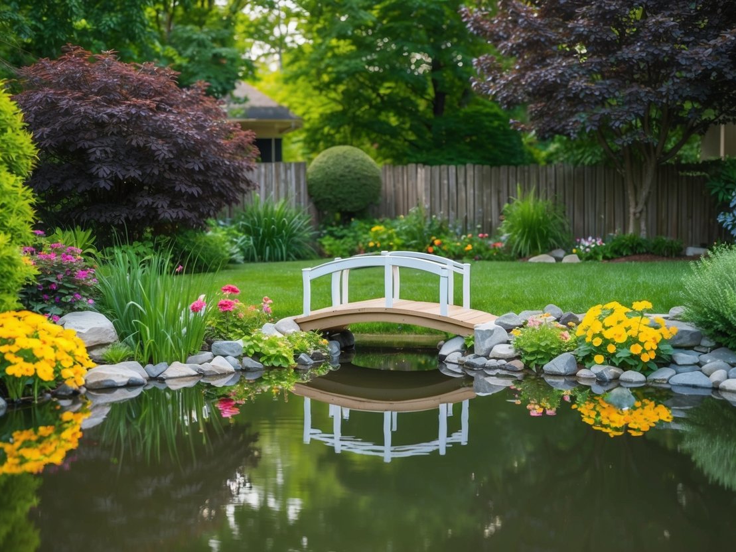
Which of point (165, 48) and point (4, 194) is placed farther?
point (165, 48)

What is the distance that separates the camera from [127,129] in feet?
40.9

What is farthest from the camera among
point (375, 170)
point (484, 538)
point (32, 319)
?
point (375, 170)

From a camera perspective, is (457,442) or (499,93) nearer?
(457,442)

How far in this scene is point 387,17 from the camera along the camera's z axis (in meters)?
21.9

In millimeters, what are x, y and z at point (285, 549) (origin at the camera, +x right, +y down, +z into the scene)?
(-412, 1356, 4400)

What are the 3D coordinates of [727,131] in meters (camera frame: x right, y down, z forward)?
(7.23, -2.91, 17.81)

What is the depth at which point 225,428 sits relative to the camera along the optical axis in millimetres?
6781

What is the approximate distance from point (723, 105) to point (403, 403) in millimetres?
8861

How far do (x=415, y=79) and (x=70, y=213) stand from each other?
10902 mm

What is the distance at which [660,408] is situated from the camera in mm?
7301

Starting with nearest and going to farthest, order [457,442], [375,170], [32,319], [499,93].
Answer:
1. [457,442]
2. [32,319]
3. [499,93]
4. [375,170]

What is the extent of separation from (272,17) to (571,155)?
10780 mm

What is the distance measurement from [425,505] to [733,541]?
1613mm

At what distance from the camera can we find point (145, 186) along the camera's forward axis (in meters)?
13.1

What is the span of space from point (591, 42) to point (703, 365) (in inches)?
273

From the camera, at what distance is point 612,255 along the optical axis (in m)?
14.7

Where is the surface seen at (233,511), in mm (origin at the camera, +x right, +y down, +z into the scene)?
(-755, 1318, 4963)

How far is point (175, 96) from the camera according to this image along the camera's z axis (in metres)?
13.1

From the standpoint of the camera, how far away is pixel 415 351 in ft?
33.6

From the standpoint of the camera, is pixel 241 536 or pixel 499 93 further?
pixel 499 93

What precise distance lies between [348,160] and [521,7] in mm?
4713

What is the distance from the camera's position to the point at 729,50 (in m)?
12.5
